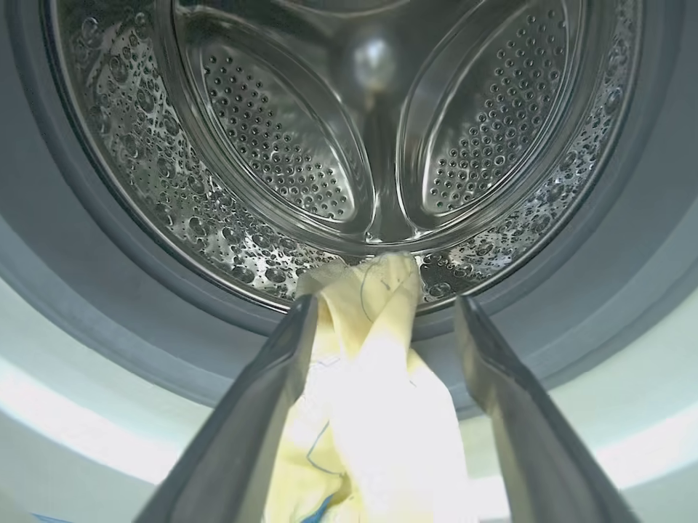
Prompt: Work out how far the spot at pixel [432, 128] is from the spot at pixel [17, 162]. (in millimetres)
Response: Roughly 399 mm in a straight line.

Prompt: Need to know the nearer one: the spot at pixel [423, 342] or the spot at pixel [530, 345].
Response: The spot at pixel [530, 345] is in front.

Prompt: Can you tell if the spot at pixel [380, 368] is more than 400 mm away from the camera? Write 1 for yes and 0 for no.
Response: 0

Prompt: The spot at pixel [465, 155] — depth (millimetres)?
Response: Roughly 456 mm from the viewpoint.

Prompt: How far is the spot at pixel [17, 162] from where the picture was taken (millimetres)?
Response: 175 mm, roughly.

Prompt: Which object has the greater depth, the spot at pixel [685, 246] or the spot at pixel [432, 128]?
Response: The spot at pixel [432, 128] is further.

